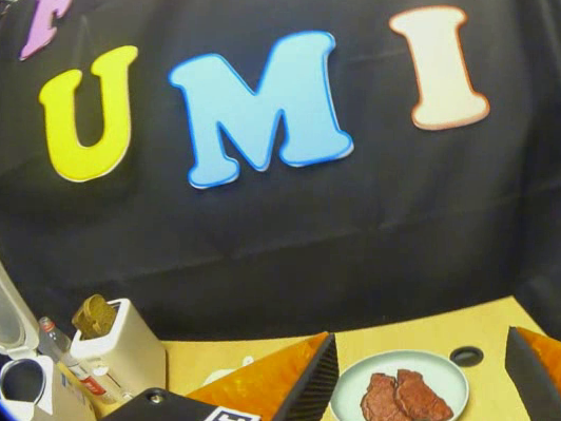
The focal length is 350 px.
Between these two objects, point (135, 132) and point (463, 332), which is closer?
point (463, 332)

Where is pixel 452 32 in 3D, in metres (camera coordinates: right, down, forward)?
(0.305, -0.406, 0.522)

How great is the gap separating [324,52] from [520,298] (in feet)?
2.368

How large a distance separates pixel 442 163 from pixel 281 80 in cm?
36.1

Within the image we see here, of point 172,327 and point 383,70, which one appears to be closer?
point 383,70

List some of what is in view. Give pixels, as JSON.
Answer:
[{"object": "cooker", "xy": [24, 384]}]

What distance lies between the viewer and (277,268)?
0.703 m

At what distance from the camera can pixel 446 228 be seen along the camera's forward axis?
59.8cm

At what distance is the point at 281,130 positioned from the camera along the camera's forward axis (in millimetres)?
641

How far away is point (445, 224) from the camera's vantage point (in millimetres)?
597

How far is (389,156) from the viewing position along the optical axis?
1.990 feet

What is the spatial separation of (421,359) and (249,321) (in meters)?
0.420

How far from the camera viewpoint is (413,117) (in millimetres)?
578

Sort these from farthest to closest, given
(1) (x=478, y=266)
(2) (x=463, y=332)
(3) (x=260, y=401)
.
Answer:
(1) (x=478, y=266) > (2) (x=463, y=332) > (3) (x=260, y=401)

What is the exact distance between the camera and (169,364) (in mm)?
633

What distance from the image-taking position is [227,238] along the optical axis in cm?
70.7

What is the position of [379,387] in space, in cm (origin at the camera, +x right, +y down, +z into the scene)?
(11.2, 28.5, 40.9)

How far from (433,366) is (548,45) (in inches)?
29.46
